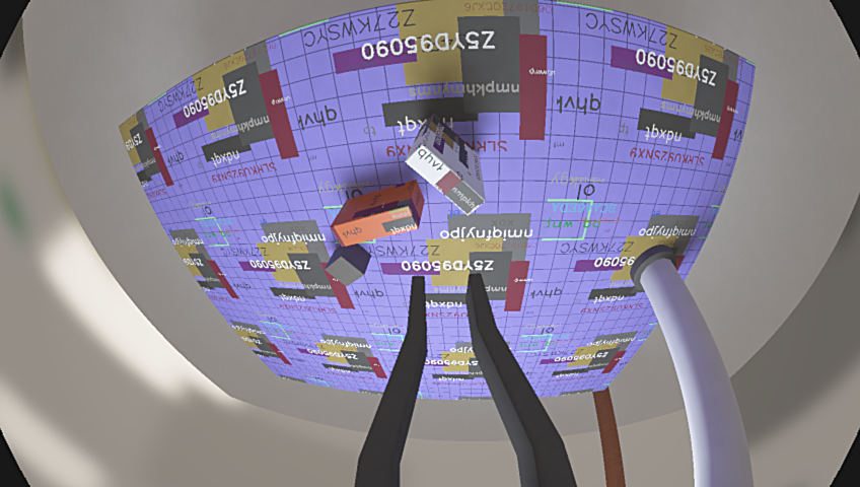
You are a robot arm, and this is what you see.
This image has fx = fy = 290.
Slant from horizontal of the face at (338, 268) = 1°
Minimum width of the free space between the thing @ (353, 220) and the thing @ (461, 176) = 5 cm
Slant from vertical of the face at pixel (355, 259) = 1°
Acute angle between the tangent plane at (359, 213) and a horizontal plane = 89°
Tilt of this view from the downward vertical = 39°
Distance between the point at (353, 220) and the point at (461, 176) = 14 cm
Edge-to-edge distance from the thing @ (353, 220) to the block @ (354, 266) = 4 cm
